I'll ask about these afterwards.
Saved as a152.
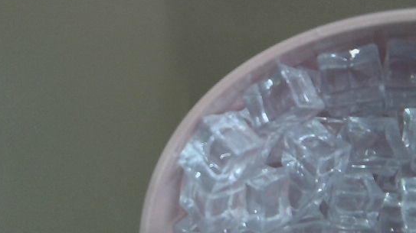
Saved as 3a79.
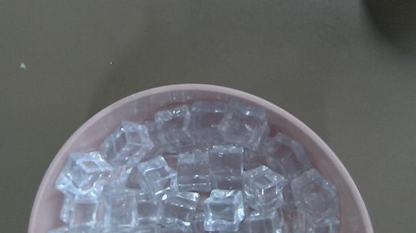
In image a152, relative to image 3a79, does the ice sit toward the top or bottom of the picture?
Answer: Top.
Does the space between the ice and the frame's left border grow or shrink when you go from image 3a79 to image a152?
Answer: Grow.
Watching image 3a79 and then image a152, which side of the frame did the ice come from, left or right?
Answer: Left.
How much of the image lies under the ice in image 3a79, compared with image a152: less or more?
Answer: Less.
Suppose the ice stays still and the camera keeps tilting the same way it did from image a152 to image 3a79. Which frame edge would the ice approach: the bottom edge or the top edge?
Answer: The bottom edge.
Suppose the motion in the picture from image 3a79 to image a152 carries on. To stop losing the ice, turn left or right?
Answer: Right.
